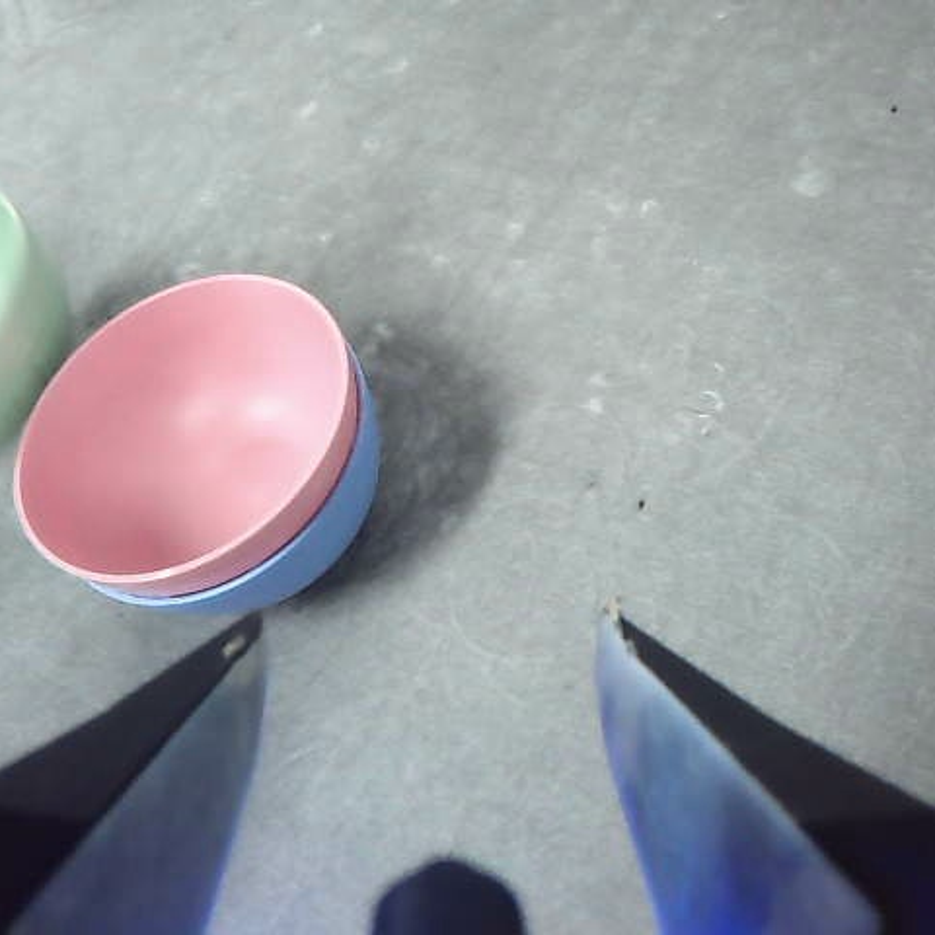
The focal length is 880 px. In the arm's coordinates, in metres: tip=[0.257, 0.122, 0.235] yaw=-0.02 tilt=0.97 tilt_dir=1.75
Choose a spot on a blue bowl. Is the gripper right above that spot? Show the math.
Blue bowl: at (316, 546)
Spot straight below the gripper: (598, 868)
Gap right in the image ~ -0.092 m
Gap up in the image ~ 0.107 m
Image right, in the arm's axes = (cos(yaw), sin(yaw)) = (cos(-0.02), sin(-0.02)) = (1.000, -0.020)
Image up, in the arm's axes = (-sin(yaw), cos(yaw)) = (0.020, 1.000)
Move = gap right * image right + gap up * image up = -0.092 * (1.000, -0.020) + 0.107 * (0.020, 1.000) = (-0.090, 0.109) m
Goal = tip + move = (0.257, 0.122) + (-0.090, 0.109) = (0.167, 0.231) m
Length of the move = sqrt((-0.090)**2 + 0.109**2) = 0.141 m
Lined up (within 0.02 m)? 0.141 >= 0.02, so no
